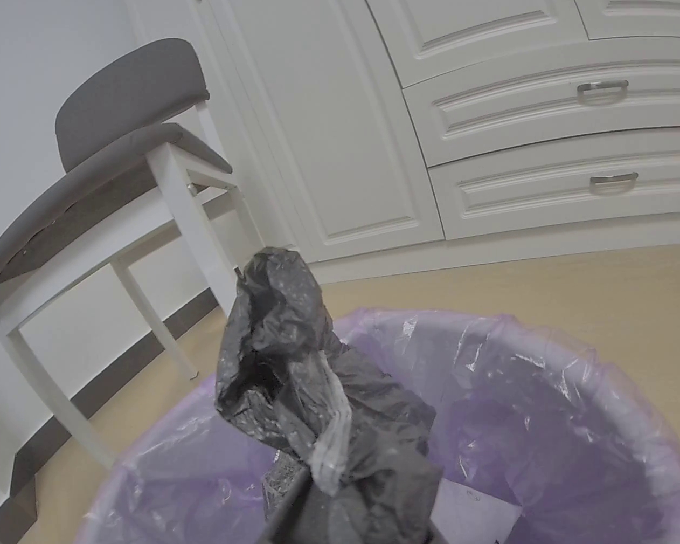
Q1. Checking: how far is the surface at (358, 238) from my camera right now?
A1. 79.3 centimetres

Q2. Give an estimate of the distance between the surface at (157, 368) and the surface at (305, 107).
A2. 94.5 centimetres

Q3. The surface at (299, 199) is how far from the surface at (218, 463)?
A3. 75.6 centimetres

Q4. Tell me how far into the scene the surface at (299, 199) sits, measured from the camera.
A4. 81.5 centimetres

Q5. Could you work out the distance between the surface at (358, 238) and the surface at (214, 431)?
A5. 69.1 centimetres

Q6. whether the surface at (218, 463) is farther from the viewer than the surface at (305, 107)
A6. Nope

